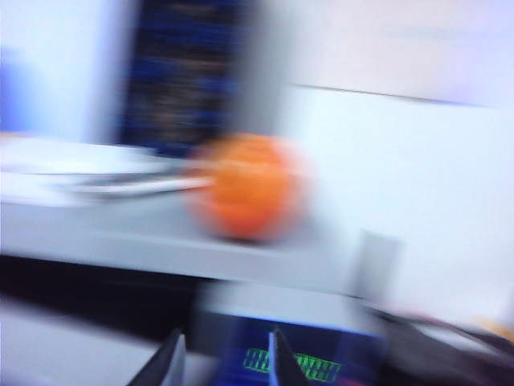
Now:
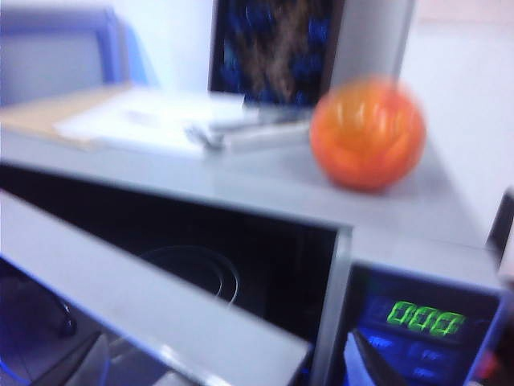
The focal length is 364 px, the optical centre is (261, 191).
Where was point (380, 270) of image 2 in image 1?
[250, 321]
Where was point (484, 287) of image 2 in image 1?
[343, 330]
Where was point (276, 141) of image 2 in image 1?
[163, 193]
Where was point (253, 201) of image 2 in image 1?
[127, 256]
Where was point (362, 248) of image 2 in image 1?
[234, 300]
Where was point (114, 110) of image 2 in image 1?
out of view
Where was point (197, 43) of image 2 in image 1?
[92, 93]
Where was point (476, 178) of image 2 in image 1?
[355, 229]
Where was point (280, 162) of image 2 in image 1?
[164, 215]
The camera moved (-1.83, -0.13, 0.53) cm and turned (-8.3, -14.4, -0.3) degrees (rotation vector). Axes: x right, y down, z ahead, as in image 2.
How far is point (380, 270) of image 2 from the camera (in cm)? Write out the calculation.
In image 1: (250, 321)
Lens distortion: small
Corrected for the turn = (250, 321) rotated by (8.3, 14.4, 0.3) degrees = (341, 266)
Shift in x = 341 − 380 = -39 px
Pixels from centre = 341 − 261 = 80 px
Depth = (focal length × move right − pixels from centre × move ahead) / shift = (364 × (-1.83) − 80 × 0.53) / (-39) = (-666.12 − 42.4) / (-39) = -708.52 / (-39) = 18.2 cm
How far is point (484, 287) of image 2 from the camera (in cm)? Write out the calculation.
In image 1: (343, 330)
Lens distortion: small
Corrected for the turn = (343, 330) rotated by (8.3, 14.4, 0.3) degrees = (440, 283)
Shift in x = 440 − 484 = -44 px
Pixels from centre = 440 − 261 = 179 px
Depth = (focal length × move right − pixels from centre × move ahead) / shift = (364 × (-1.83) − 179 × 0.53) / (-44) = (-666.12 − 94.87) / (-44) = -760.99 / (-44) = 17.3 cm
